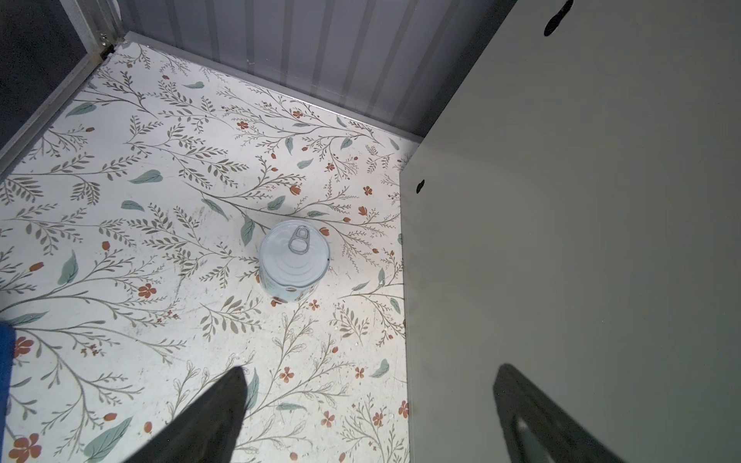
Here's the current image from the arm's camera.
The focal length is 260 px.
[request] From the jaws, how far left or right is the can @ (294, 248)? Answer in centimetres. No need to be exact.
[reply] 8 centimetres to the left
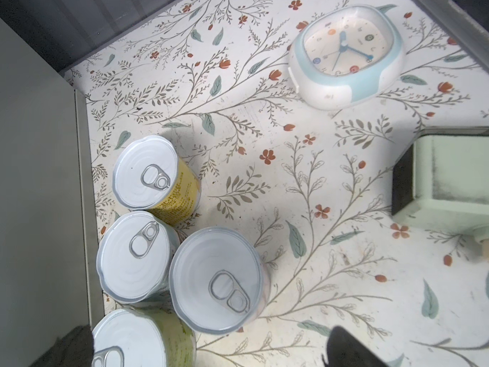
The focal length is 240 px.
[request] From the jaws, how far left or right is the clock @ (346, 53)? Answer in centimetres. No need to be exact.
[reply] 14 centimetres to the right
